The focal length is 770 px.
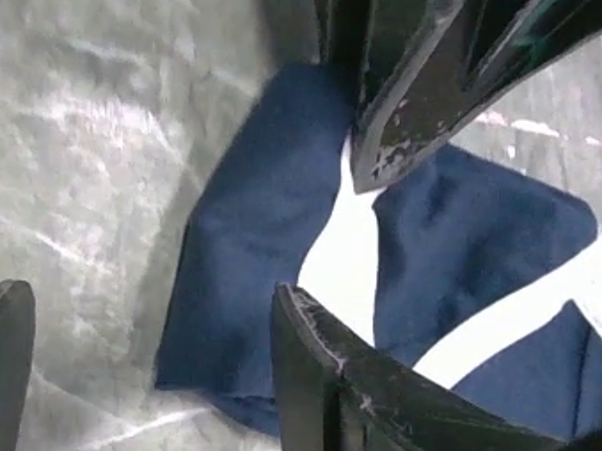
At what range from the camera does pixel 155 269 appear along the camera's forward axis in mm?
173

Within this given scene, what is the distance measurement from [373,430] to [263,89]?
0.120 meters

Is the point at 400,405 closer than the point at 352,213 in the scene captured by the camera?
Yes

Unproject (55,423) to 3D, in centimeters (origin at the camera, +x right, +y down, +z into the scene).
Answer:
(-5.2, 4.2, 15.9)

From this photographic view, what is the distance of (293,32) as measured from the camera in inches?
7.71

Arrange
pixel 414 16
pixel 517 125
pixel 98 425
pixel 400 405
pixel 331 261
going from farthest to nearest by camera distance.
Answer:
pixel 517 125, pixel 331 261, pixel 98 425, pixel 414 16, pixel 400 405

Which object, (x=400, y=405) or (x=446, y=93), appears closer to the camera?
(x=400, y=405)

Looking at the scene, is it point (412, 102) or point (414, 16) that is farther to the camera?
point (412, 102)

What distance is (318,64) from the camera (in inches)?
7.10

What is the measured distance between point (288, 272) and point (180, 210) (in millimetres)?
29

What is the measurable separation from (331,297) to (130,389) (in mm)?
52

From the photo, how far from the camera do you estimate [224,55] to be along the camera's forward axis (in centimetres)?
18.3

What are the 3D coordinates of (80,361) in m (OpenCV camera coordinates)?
(-0.048, 0.029, 0.162)

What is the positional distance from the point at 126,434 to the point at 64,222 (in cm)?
5.0

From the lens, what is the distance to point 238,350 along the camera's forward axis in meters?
0.172

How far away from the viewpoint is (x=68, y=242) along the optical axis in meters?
0.159

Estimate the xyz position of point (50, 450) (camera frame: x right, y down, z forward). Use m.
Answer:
(-0.053, 0.048, 0.159)

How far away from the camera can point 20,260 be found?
0.500 ft

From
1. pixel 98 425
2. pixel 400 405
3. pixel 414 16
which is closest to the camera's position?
pixel 400 405

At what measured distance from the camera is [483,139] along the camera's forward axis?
0.803 ft

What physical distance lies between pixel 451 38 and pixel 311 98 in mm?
35

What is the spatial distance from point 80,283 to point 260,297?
1.58 inches

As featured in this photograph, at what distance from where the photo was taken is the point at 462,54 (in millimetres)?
164
